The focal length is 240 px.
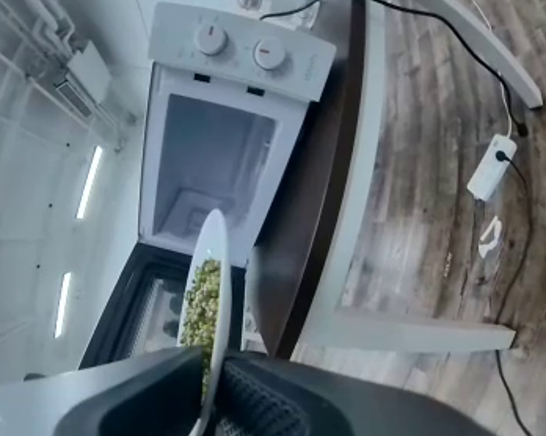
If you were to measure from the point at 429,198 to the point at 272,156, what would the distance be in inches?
36.15

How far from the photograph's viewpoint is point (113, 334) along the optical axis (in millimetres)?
282

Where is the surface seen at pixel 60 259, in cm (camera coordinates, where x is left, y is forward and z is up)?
(382.6, 316.3, -74.9)

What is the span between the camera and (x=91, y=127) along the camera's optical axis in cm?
296.7

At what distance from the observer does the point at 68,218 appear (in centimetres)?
322.1

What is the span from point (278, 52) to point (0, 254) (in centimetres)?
391.4

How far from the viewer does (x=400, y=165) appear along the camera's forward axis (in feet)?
3.986

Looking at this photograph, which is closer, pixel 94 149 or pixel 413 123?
pixel 413 123

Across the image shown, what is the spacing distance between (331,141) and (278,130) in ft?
0.356

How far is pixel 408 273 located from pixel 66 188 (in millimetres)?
4643

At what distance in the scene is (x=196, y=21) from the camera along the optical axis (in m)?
0.241

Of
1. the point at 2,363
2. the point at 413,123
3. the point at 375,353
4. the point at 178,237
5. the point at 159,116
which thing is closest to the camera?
the point at 159,116

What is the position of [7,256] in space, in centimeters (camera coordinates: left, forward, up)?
(356.6, 192.0, -50.0)

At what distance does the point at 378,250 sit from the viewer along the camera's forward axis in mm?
1223

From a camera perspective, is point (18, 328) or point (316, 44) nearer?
point (316, 44)

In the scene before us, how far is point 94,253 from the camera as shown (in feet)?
12.283

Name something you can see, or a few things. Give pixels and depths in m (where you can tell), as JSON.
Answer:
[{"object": "open microwave", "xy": [215, 168], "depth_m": 0.648}, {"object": "table", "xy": [336, 130], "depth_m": 0.290}, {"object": "white plate", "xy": [212, 237]}]

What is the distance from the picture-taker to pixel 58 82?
1.844 metres
